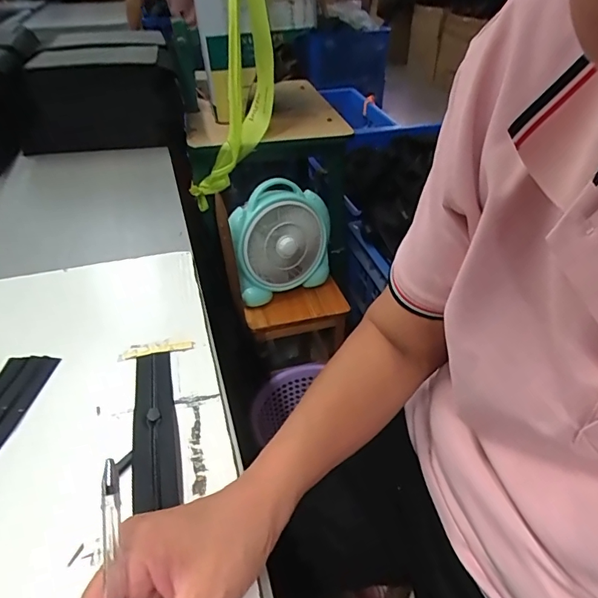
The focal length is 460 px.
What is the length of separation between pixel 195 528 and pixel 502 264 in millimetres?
222

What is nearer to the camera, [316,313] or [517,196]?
[517,196]

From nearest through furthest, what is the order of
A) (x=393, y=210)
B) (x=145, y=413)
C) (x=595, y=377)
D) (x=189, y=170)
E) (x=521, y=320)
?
(x=595, y=377), (x=521, y=320), (x=145, y=413), (x=189, y=170), (x=393, y=210)

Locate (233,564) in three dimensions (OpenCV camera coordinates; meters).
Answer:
(-0.035, 0.140, 0.243)

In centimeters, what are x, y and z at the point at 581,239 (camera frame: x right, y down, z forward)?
(12.4, -2.6, 20.2)

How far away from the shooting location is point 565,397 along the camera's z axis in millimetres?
247

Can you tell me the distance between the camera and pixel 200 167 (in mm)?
917

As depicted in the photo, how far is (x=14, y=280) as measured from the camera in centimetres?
53.5

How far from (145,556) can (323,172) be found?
1323 mm

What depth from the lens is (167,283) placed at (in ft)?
2.02

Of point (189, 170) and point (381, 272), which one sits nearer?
point (189, 170)

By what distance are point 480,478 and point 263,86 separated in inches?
33.11

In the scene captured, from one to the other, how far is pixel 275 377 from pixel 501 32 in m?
0.86

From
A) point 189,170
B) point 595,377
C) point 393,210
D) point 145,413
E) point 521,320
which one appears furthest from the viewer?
point 393,210

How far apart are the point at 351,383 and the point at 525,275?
16.5 centimetres

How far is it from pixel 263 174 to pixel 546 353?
31.80 inches

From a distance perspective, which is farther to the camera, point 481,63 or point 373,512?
point 373,512

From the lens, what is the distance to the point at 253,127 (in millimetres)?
913

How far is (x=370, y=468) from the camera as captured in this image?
429 mm

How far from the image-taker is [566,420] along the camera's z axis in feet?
0.82

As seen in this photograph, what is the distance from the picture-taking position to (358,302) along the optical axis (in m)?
1.22

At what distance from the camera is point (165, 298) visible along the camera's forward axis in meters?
0.64

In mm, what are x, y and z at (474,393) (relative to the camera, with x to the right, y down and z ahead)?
(117, 63, 306)
